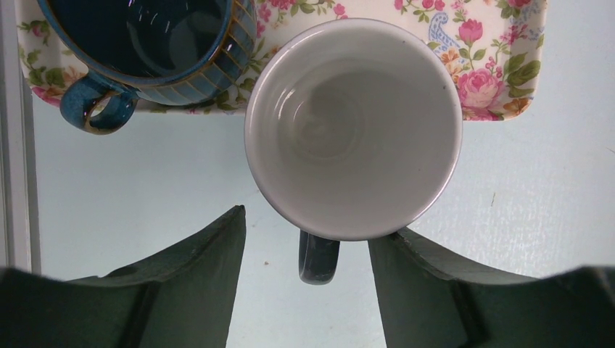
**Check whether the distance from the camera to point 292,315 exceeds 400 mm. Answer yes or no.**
No

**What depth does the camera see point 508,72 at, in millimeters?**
Around 200 mm

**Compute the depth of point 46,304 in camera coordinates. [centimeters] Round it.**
Around 4 cm

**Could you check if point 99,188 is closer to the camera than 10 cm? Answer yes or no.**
No

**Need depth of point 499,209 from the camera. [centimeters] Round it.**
Around 22 cm

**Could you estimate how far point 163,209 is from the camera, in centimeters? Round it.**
Around 20 cm

